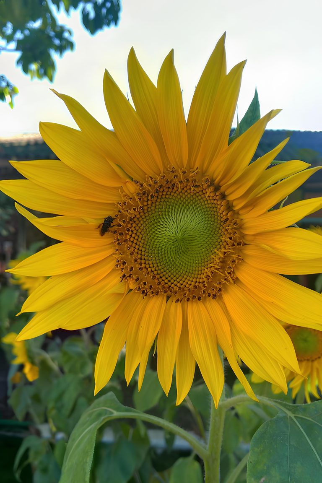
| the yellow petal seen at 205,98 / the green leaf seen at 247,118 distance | 3.2 cm |
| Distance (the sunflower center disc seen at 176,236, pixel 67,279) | 8.4 cm |
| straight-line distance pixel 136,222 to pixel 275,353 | 13.3 cm |
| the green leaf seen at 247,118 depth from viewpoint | 28.9 cm |
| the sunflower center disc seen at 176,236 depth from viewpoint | 33.9 cm |
